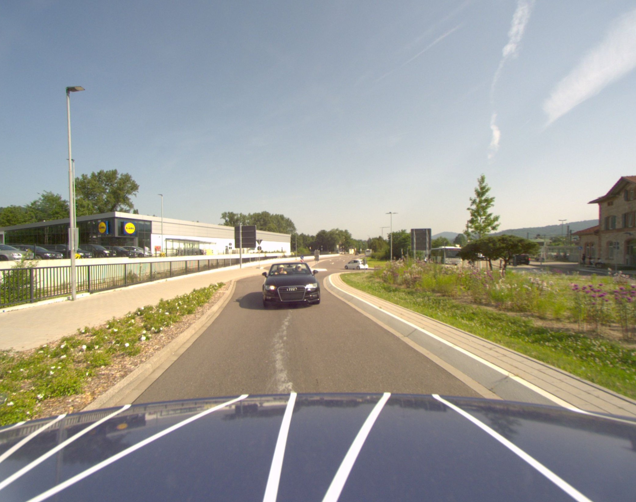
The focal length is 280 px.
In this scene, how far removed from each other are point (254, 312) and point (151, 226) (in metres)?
46.4

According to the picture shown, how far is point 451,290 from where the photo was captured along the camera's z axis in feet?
30.6

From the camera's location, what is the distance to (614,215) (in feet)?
121

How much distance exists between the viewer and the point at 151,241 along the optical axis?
45.4 metres

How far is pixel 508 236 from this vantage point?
12.8m

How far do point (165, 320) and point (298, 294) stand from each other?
3.56m

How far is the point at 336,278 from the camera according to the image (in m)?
18.1

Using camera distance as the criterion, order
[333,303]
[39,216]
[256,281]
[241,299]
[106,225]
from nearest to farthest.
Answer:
[333,303], [241,299], [256,281], [106,225], [39,216]

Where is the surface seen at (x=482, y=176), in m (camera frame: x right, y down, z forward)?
(10.79, -4.92, 19.58)

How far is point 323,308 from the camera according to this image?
8628 mm

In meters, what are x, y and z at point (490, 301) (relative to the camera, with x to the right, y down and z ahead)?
(4.56, 1.36, 7.83)

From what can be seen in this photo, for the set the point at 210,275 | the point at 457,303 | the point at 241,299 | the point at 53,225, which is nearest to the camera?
the point at 457,303

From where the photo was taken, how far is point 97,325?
688 cm

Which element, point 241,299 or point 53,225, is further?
point 53,225

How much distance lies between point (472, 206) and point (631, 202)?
27.8m

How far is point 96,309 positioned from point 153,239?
43.0 m

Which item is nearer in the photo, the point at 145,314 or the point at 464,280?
the point at 145,314

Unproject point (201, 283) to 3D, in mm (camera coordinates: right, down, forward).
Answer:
(-7560, 2095, 17198)

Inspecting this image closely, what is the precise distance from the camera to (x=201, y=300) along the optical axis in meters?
9.68

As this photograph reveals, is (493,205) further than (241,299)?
Yes

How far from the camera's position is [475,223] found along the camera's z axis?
797 inches

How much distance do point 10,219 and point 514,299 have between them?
317 feet

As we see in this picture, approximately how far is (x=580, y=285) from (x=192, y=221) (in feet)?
183
